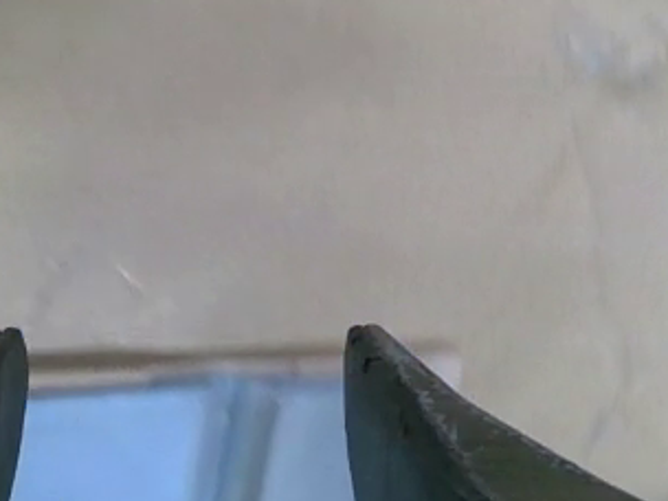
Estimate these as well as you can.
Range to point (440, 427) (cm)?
Approximately 10.3 cm.

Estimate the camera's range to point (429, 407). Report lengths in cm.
10.8 cm.

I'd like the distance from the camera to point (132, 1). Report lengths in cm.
Approximately 20.9 cm.

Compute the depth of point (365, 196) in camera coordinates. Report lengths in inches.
It's about 10.2 in away.

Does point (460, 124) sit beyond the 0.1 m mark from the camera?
Yes

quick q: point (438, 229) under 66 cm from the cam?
Yes

